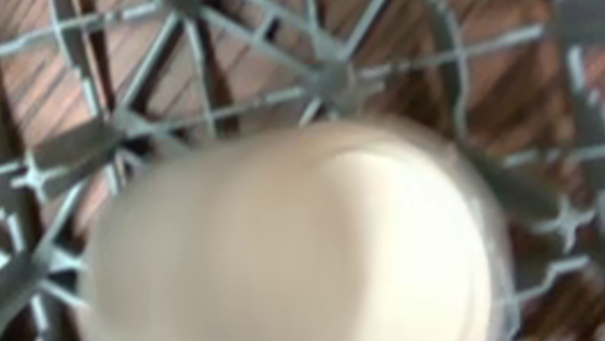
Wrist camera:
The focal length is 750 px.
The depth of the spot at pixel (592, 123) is 25 cm.
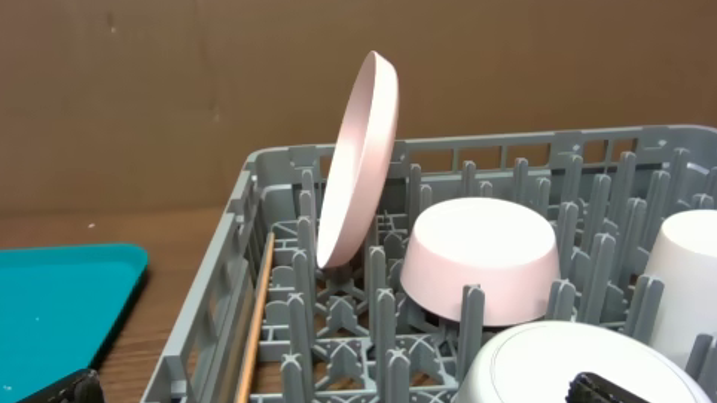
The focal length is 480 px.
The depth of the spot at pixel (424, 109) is 60 cm.
